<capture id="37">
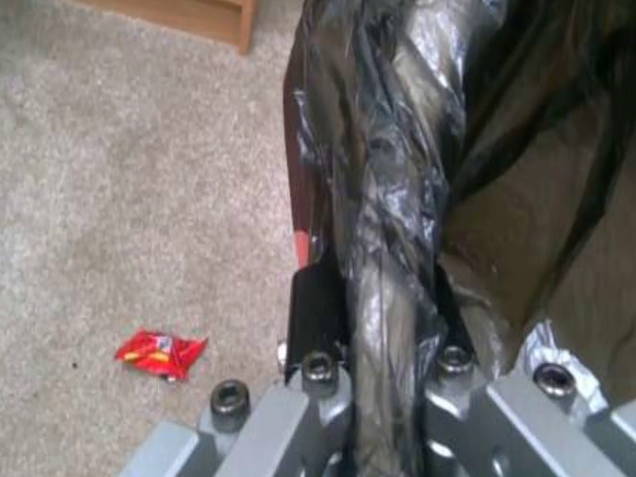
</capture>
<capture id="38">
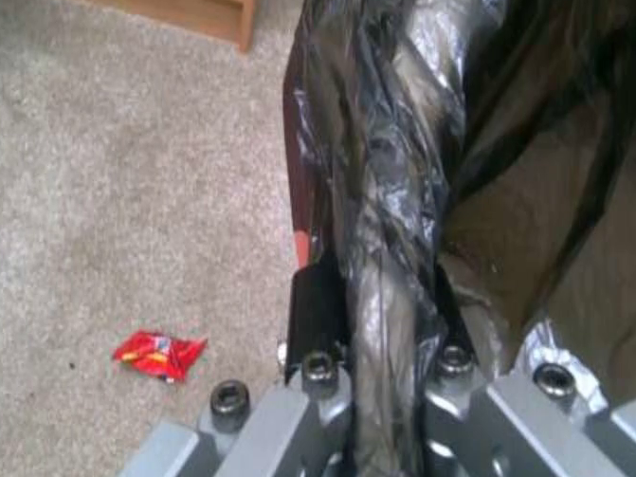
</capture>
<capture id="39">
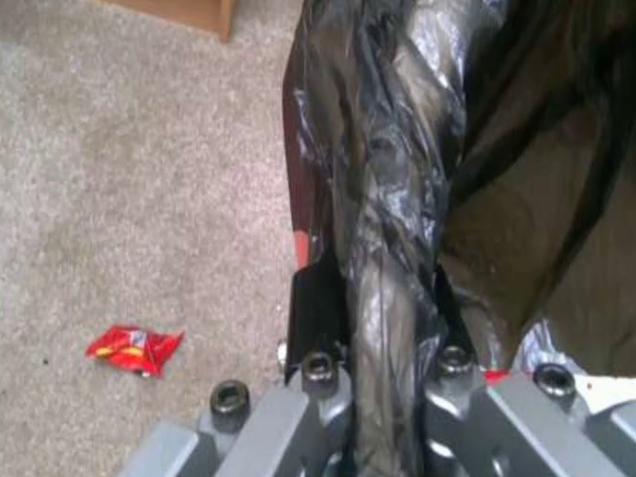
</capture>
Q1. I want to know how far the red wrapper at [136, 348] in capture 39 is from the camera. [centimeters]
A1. 43

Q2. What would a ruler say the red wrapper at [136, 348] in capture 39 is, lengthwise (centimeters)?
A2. 8

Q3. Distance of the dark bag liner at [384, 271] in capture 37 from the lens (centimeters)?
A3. 11

